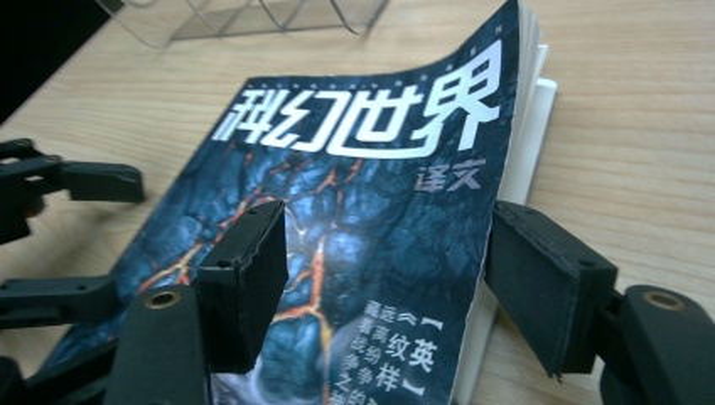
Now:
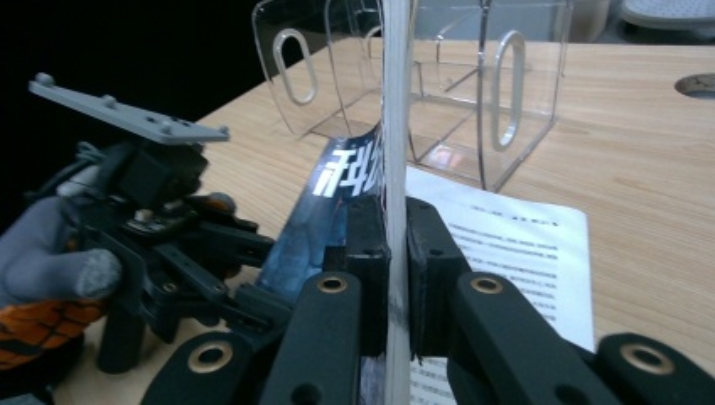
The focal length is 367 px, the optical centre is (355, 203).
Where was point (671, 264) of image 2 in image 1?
[562, 35]
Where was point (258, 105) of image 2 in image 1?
[118, 33]
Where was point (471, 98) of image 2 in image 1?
out of view
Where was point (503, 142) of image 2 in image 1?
out of view
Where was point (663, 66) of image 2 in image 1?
out of view
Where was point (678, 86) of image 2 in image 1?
out of view
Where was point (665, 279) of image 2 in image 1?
[554, 54]
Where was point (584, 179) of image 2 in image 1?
out of view
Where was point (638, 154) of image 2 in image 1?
out of view
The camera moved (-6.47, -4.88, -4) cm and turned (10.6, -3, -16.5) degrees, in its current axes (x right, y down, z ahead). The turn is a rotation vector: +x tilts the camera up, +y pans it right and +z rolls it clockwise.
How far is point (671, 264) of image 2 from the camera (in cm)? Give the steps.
In image 1: (562, 35)
Lens distortion: small
With the camera's turn undone = (562, 35) rotated by (-10.6, 3, 16.5) degrees = (606, 172)
Parallax in y = 172 - 264 = -92 px
Pixels from centre = 172 - 203 = -31 px
Depth = (focal length · move down - pixels from centre · move ahead) / parallax = (367 · (-4.88) - (-31) · (-4)) / (-92) = (-1790.96 - 124) / (-92) = -1914.96 / (-92) = 20.8 cm
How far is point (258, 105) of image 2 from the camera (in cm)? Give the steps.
In image 1: (118, 33)
Lens distortion: small
With the camera's turn undone = (118, 33) rotated by (-10.6, 3, 16.5) degrees = (203, 62)
Parallax in x = 203 - 258 = -55 px
Pixels from centre = 203 - 355 = -152 px
Depth = (focal length · move right - pixels from centre · move ahead) / parallax = (367 · (-6.47) - (-152) · (-4)) / (-55) = (-2374.49 - 608) / (-55) = -2982.49 / (-55) = 54.2 cm
